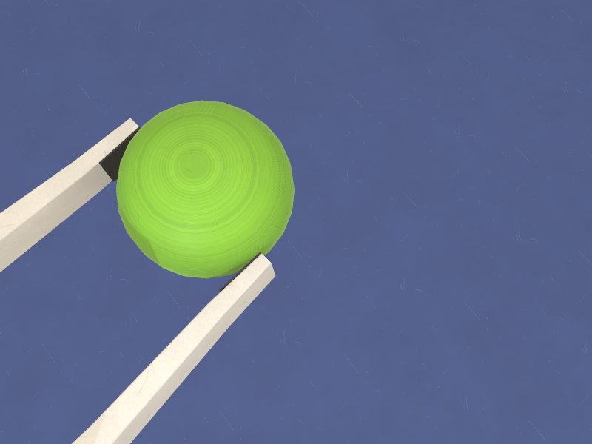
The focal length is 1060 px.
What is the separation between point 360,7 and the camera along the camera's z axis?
4.745 ft

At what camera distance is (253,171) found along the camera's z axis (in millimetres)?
362

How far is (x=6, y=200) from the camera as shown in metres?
1.328

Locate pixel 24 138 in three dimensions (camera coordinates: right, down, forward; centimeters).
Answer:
(-34.8, -10.8, 136.4)

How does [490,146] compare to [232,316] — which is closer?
[232,316]

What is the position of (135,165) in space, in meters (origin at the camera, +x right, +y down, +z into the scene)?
(-0.055, -0.020, 0.366)

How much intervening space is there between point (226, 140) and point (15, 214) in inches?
3.26

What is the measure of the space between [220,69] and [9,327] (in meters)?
0.429

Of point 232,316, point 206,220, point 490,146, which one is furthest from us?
point 490,146

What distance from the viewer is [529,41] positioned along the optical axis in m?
1.424

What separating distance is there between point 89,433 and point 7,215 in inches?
3.29

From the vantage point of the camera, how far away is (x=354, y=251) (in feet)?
4.269

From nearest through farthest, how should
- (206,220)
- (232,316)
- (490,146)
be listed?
(206,220)
(232,316)
(490,146)

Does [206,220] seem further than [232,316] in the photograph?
No

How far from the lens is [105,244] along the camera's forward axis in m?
1.304

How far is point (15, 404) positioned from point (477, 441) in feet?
1.740

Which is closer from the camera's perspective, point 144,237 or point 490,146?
point 144,237

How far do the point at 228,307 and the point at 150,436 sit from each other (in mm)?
878

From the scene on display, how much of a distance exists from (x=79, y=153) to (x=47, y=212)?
0.989 m

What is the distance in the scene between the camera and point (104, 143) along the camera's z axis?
38.6 cm

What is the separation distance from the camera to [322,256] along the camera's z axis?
129.8cm

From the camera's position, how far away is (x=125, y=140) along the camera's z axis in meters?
0.386

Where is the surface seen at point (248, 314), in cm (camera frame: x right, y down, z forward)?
(-5.7, 11.1, 126.8)
